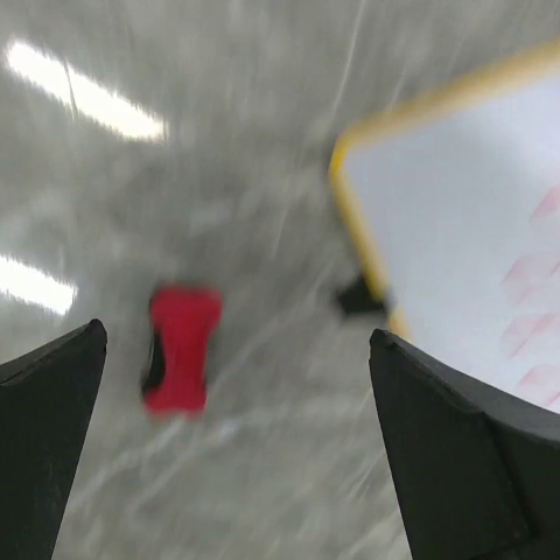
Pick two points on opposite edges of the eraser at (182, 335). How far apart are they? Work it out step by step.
Physical span ≈ 7.3 cm
Edges: (176, 413), (187, 285)
Span in the image = √((187 − 176)² + (413 − 285)²) = 128 px
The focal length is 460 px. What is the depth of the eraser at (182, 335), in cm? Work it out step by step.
Depth = focal length × physical span ÷ span in the image = 460 × 7.3 ÷ 128 = 26.2 cm
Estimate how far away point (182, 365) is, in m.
0.253
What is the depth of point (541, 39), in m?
0.285
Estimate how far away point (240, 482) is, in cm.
30.5
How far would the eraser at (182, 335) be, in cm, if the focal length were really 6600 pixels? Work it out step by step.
Depth = focal length × physical span ÷ span in the image = 6600 × 7.3 ÷ 128 = 376.4 cm
